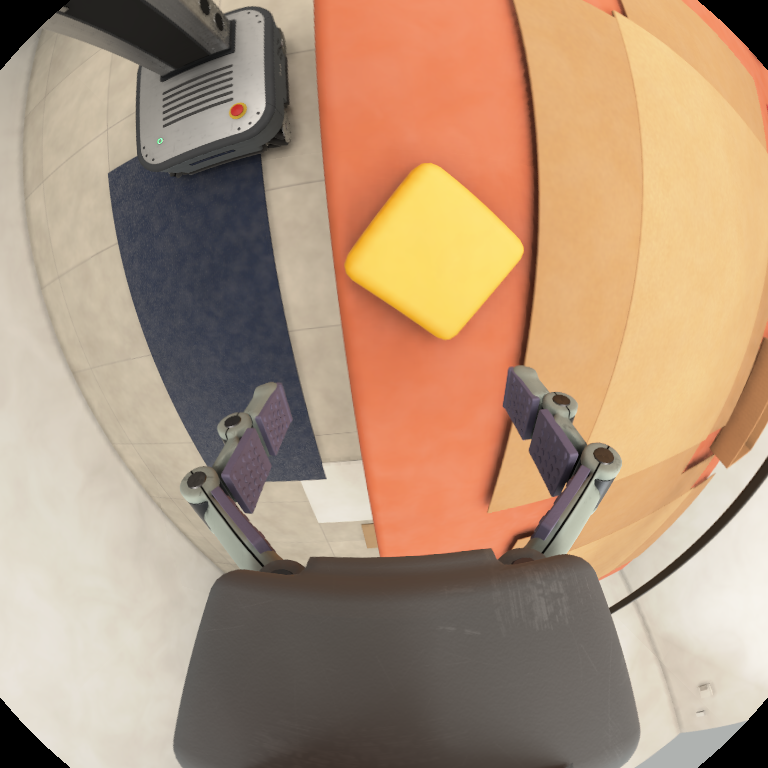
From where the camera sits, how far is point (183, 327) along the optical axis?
0.95 metres

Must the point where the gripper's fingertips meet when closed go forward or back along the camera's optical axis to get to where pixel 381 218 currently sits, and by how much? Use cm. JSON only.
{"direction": "forward", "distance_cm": 2.9}

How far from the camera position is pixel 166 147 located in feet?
1.46

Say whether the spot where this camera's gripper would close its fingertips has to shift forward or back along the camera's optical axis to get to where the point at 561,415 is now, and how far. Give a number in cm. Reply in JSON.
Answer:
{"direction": "back", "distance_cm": 4.2}

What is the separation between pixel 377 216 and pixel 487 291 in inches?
3.62

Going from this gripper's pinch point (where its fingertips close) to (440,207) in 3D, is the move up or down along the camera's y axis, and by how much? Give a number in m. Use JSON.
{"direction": "up", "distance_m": 0.116}

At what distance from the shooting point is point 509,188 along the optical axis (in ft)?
0.60

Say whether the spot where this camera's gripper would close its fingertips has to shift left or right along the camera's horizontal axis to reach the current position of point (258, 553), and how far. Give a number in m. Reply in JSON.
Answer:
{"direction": "left", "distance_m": 0.039}

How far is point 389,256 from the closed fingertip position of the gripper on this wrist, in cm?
9.5

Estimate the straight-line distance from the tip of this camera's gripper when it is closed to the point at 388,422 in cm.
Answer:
16.1

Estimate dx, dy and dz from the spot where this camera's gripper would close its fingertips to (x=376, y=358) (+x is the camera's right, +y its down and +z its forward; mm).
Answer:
(-12, -27, 118)

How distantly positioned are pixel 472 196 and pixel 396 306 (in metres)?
0.09

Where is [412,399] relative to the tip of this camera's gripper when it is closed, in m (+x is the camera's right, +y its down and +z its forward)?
(0.022, 0.010, 0.145)

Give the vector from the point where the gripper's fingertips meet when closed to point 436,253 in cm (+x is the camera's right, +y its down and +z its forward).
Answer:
(2.9, -8.9, 4.0)

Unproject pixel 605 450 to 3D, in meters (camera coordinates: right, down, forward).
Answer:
(0.072, 0.022, 0.077)

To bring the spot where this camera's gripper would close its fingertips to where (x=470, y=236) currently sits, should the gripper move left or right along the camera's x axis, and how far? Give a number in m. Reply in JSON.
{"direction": "right", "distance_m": 0.051}

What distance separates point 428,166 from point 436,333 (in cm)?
11.8

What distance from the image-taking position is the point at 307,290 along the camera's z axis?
3.122ft

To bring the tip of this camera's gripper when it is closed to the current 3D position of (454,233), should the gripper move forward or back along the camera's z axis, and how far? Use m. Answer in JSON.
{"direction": "forward", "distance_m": 0.033}

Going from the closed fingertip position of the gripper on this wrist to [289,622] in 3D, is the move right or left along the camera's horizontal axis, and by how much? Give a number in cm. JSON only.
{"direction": "left", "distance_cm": 2.1}
